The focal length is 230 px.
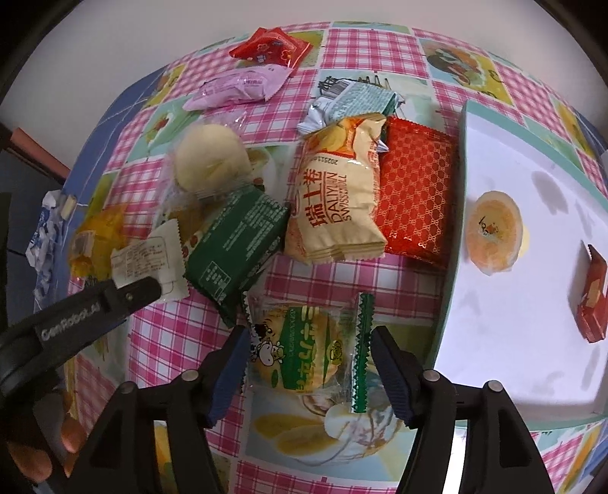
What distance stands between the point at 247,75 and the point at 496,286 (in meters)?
0.254

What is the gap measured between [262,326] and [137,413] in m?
0.084

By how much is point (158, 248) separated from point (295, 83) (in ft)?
0.661

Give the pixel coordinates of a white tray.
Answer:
[532, 342]

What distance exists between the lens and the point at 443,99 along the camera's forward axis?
152 mm

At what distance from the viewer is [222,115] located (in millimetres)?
190

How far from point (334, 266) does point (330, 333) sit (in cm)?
4.1

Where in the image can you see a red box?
[593, 300]

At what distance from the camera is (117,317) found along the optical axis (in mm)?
79

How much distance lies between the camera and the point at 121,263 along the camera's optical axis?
144mm

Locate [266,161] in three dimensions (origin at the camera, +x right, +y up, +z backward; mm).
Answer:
(-31, 80, -163)

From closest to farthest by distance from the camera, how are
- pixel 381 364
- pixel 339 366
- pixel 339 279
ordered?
pixel 381 364 < pixel 339 366 < pixel 339 279

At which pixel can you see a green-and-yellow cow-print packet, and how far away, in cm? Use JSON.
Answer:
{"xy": [304, 350], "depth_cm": 11.4}

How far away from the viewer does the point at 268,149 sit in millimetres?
166

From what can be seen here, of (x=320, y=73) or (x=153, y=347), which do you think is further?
(x=320, y=73)

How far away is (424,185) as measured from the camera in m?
0.129

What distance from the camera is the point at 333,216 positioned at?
4.08 inches

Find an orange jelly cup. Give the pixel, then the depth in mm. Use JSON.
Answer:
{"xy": [493, 232], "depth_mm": 98}

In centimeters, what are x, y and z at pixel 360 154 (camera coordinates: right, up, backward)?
(2.9, 6.2, -11.6)

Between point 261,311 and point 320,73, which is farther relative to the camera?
point 320,73

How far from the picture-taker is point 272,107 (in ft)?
0.585
